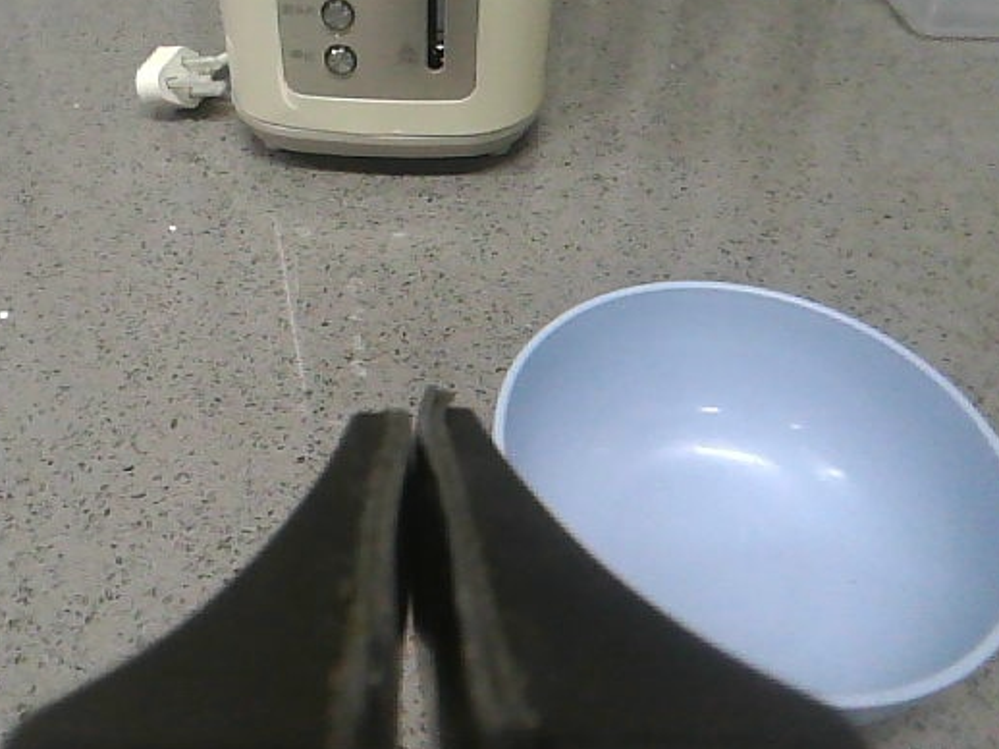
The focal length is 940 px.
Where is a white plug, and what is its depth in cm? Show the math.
Position in the image: (174, 78)
Opposite edges: (137, 77), (213, 77)
Apparent span = 213 - 137 = 76 px
Real span ~ 3.6 cm
Distance from the camera = focal length * real span / apparent span = 940 * 3.6 / 76 = 44.5 cm
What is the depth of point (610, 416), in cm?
30.8
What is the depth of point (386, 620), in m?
0.078
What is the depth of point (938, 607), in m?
0.248
